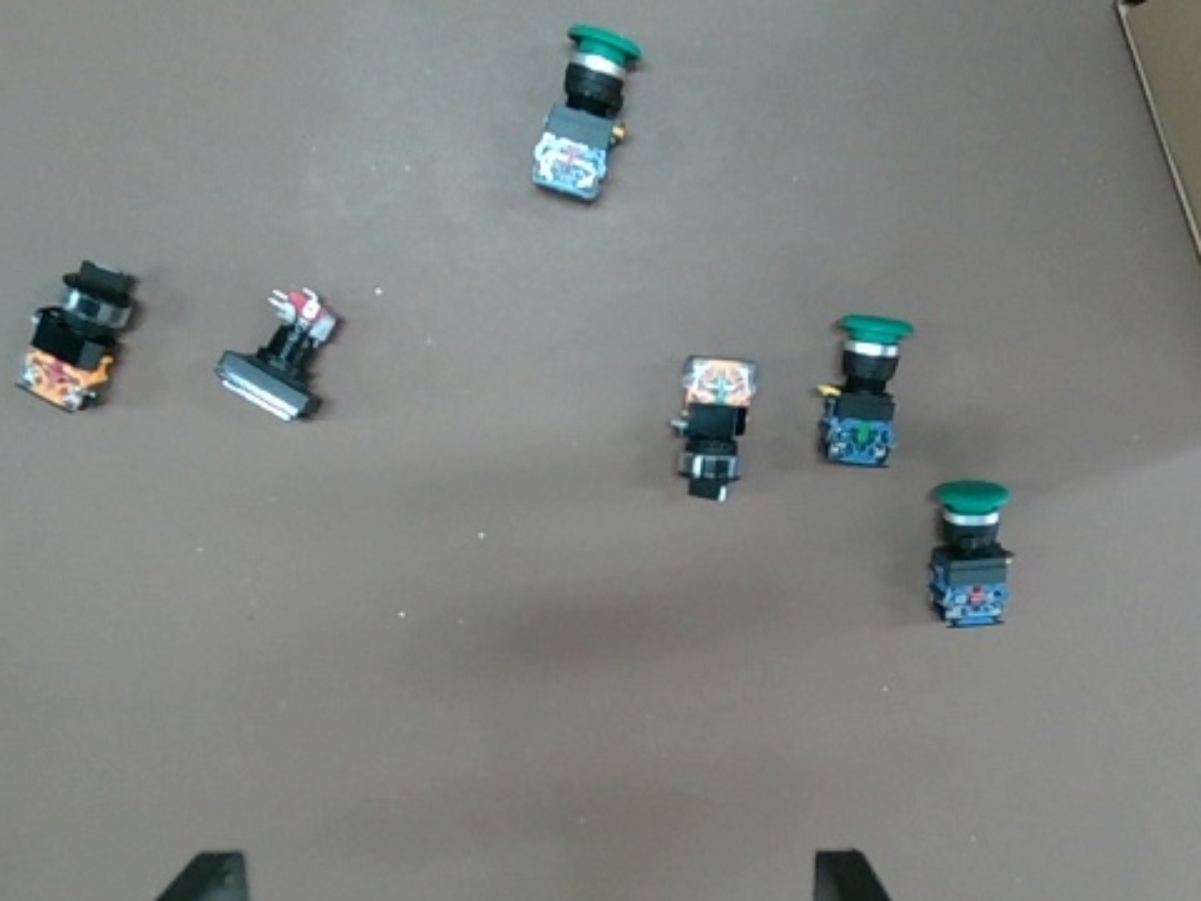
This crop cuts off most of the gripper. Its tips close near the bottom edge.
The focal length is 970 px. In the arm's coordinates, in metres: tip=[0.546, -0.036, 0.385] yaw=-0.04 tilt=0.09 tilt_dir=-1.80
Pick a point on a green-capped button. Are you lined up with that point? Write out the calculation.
Green-capped button: pixel (594, 41)
Going straight down, the gripper lands at: (576, 497)
Gap right in the image ≈ 0.014 m
Gap up in the image ≈ 0.233 m
Image right, in the arm's axes = (cos(yaw), sin(yaw)) = (cos(-0.04), sin(-0.04)) = (0.999, -0.040)
Image up, in the arm's axes = (-sin(yaw), cos(yaw)) = (0.040, 0.999)
Move = gap right * image right + gap up * image up = 0.014 * (0.999, -0.040) + 0.233 * (0.040, 0.999) = (0.023, 0.232) m
Target = tip + move = (0.546, -0.036) + (0.023, 0.232) = (0.569, 0.196) m
Length of the move = sqrt(0.023^2 + 0.232^2) = 0.233 m
Lined up (within 0.02 m)? 0.233 >= 0.02, so no
